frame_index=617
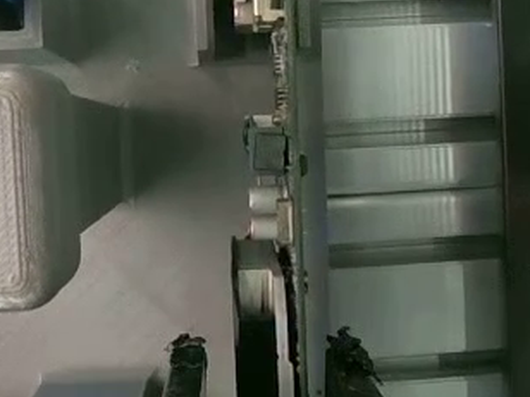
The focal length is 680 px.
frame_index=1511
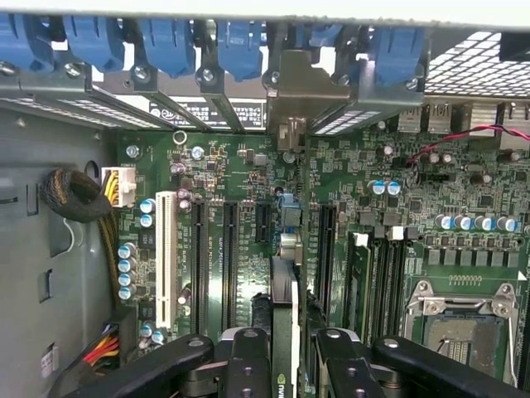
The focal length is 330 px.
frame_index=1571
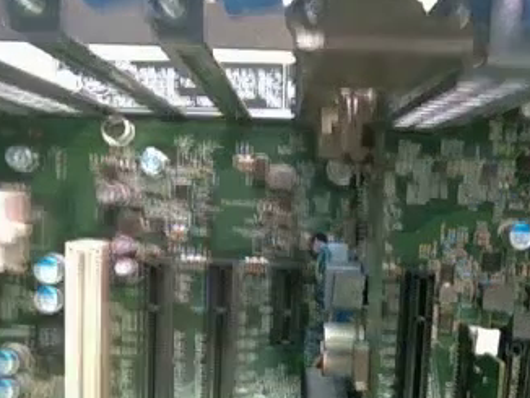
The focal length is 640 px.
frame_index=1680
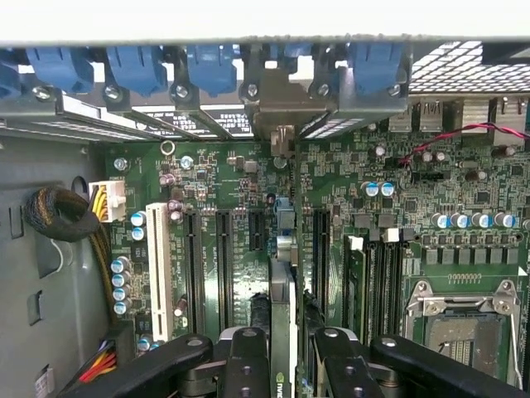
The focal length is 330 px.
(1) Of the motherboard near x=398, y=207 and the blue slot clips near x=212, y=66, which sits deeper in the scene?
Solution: the motherboard
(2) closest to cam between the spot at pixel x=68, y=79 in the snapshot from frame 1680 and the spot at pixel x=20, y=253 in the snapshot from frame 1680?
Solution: the spot at pixel x=68, y=79 in the snapshot from frame 1680
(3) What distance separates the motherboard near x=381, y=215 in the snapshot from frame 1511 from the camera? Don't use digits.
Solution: two hundred ten millimetres
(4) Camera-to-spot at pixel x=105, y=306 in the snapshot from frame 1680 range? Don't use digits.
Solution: two hundred thirteen millimetres
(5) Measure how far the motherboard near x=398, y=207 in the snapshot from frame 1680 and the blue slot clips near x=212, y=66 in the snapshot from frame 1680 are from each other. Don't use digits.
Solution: one hundred sixty-four millimetres
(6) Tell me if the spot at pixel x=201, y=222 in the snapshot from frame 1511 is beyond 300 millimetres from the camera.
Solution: no
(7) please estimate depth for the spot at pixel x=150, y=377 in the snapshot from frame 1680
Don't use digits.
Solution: eighty-three millimetres
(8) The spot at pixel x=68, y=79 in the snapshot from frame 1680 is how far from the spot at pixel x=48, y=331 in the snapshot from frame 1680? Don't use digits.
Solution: one hundred thirty-seven millimetres
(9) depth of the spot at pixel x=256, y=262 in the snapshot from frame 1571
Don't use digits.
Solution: two hundred two millimetres
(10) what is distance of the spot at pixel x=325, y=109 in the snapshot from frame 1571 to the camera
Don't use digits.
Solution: one hundred sixty-seven millimetres
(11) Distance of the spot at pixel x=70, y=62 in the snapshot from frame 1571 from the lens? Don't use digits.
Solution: one hundred fifteen millimetres
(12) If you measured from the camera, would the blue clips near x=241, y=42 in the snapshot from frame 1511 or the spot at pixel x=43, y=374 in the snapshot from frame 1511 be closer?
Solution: the blue clips near x=241, y=42 in the snapshot from frame 1511
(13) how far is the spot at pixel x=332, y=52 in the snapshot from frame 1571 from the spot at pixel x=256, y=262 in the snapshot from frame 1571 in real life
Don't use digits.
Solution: one hundred thirteen millimetres
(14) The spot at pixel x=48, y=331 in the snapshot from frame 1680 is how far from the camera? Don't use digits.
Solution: one hundred sixty-one millimetres
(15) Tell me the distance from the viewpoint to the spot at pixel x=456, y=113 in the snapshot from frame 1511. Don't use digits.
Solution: one hundred eighty-eight millimetres
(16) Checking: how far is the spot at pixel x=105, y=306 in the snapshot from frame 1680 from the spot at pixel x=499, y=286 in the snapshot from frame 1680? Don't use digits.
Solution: two hundred fifty-eight millimetres
